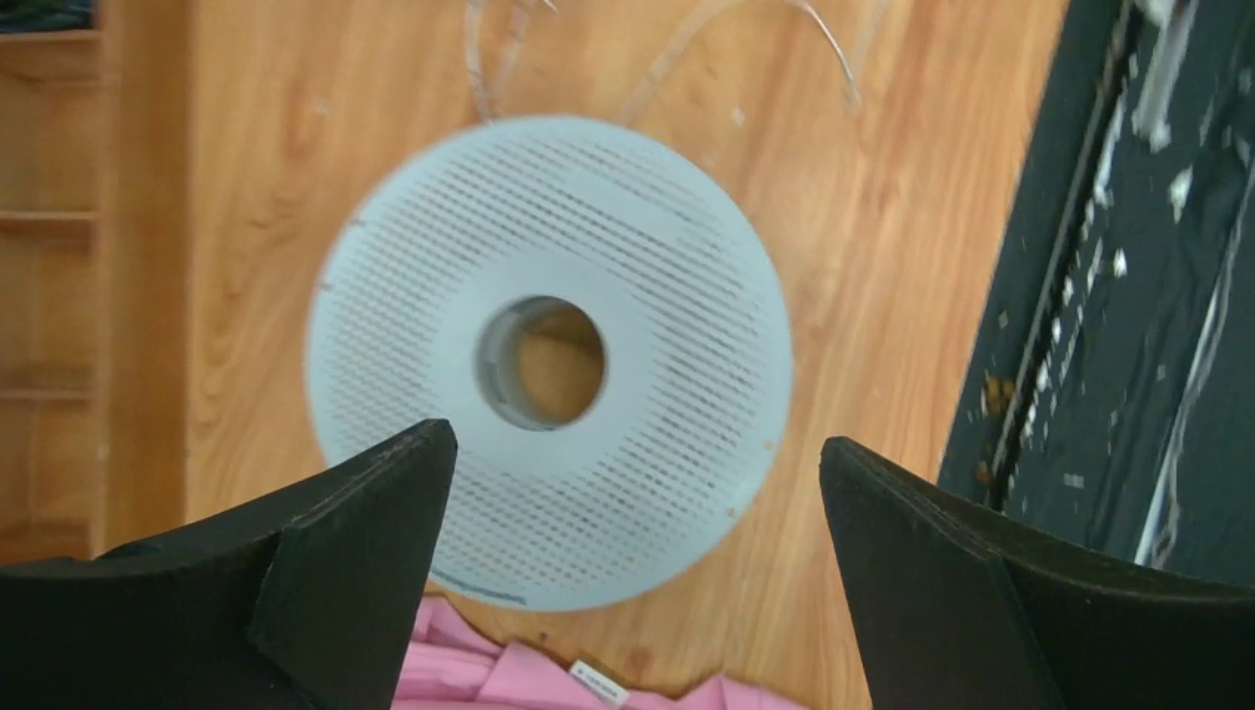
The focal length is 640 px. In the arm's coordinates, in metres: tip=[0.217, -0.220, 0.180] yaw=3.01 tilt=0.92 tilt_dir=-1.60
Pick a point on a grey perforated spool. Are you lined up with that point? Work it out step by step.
Grey perforated spool: pixel (551, 207)
Where the gripper would land if lowered straight down: (671, 418)
Gap right in the image ≈ -0.049 m
Gap up in the image ≈ 0.083 m
Image right, in the arm's axes = (cos(yaw), sin(yaw)) = (cos(3.01), sin(3.01)) = (-0.991, 0.131)
Image up, in the arm's axes = (-sin(yaw), cos(yaw)) = (-0.131, -0.991)
Move = gap right × image right + gap up × image up = -0.049 × (-0.991, 0.131) + 0.083 × (-0.131, -0.991) = (0.038, -0.089) m
New position = tip + move = (0.217, -0.220) + (0.038, -0.089) = (0.255, -0.309) m
Distance to move = √(0.038² + (-0.089)²) = 0.097 m
Lined up (within 0.02 m)? 0.097 ≥ 0.02, so no
